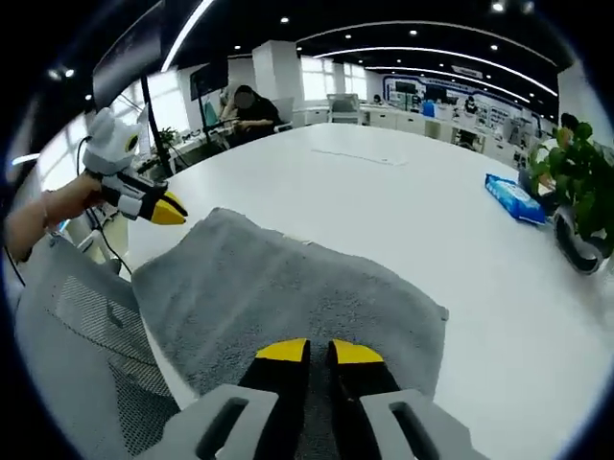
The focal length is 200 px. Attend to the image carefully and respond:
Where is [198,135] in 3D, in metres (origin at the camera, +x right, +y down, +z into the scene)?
(-1.420, -1.316, 1.891)

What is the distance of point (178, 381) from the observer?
116mm

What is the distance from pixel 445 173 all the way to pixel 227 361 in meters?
0.56

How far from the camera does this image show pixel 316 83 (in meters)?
3.95

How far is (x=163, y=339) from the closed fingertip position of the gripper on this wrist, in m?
0.16

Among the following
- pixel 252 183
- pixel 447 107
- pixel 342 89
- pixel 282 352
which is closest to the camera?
pixel 282 352

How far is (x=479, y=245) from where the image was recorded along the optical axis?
21.5cm

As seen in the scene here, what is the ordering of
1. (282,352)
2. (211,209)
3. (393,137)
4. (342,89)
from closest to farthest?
(282,352)
(211,209)
(393,137)
(342,89)

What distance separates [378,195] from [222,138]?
199.2 cm

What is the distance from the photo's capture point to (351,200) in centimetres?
32.1

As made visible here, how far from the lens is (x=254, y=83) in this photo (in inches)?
124.41

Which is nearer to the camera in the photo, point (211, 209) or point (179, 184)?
point (211, 209)

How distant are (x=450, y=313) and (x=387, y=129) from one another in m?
1.04

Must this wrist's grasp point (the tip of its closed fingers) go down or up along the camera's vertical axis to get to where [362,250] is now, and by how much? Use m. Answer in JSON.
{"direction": "up", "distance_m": 0.048}

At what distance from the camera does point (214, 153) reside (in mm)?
1702

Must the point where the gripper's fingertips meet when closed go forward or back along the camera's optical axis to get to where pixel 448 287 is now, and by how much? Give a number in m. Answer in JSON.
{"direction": "forward", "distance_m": 0.048}

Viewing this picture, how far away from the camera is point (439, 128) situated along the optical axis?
258.9 centimetres

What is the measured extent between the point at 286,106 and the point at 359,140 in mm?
1783

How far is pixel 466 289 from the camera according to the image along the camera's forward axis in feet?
0.55

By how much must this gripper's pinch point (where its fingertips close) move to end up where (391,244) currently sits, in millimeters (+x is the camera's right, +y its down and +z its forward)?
(81, -54, 105)

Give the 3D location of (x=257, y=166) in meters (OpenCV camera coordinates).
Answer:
(-0.161, -0.218, 0.520)

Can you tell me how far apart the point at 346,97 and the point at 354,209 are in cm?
273.3

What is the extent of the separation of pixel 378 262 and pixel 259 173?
14.89 inches

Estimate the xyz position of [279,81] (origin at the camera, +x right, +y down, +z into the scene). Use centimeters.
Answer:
(-68.6, -312.0, 292.0)

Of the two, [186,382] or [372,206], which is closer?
[186,382]

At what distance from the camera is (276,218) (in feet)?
0.98

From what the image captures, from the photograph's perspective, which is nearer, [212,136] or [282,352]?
[282,352]
